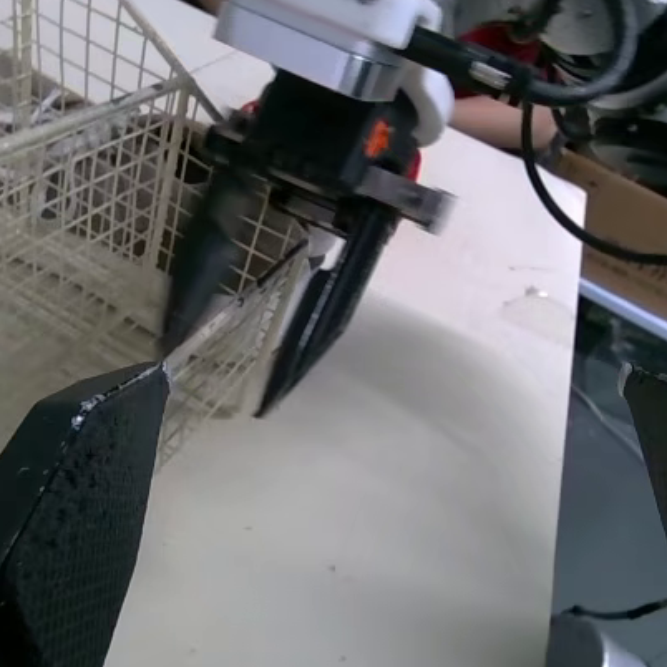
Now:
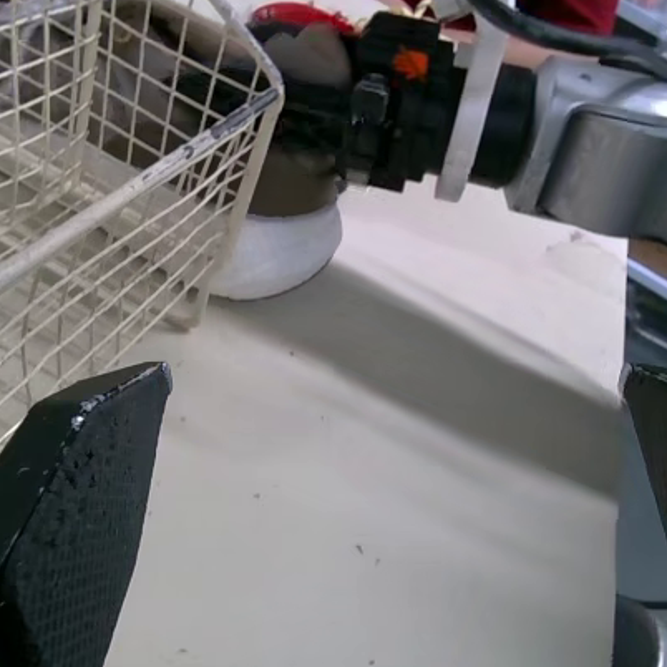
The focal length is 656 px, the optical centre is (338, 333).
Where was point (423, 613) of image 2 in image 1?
[381, 619]
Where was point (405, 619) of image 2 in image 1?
[366, 625]
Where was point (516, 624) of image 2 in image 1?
[460, 629]
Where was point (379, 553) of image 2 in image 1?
[345, 571]
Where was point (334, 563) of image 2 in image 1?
[307, 579]
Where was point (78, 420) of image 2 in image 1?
on the gripper
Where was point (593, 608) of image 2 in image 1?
[528, 616]
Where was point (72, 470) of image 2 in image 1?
on the gripper
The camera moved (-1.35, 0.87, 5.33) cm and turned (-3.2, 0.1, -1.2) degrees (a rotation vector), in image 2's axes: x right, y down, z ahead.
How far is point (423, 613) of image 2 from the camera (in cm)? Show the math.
Match in image 1: (381, 619)
Lens distortion: small
With the camera's turn undone = (381, 619) rotated by (3.2, -0.1, 1.2) degrees = (373, 577)
Parallax in x = 373 − 423 = -50 px
Pixels from centre = 373 − 338 = 35 px
Depth = (focal length × move right − pixels from centre × move ahead) / parallax = (656 × (-1.35) − 35 × 5.33) / (-50) = (-885.6 − 186.55) / (-50) = -1072.15 / (-50) = 21.4 cm
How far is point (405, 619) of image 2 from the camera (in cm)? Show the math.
Match in image 1: (366, 625)
Lens distortion: small
With the camera's turn undone = (366, 625) rotated by (3.2, -0.1, 1.2) degrees = (359, 583)
Parallax in x = 359 − 405 = -46 px
Pixels from centre = 359 − 338 = 21 px
Depth = (focal length × move right − pixels from centre × move ahead) / parallax = (656 × (-1.35) − 21 × 5.33) / (-46) = (-885.6 − 111.93) / (-46) = -997.53 / (-46) = 21.7 cm
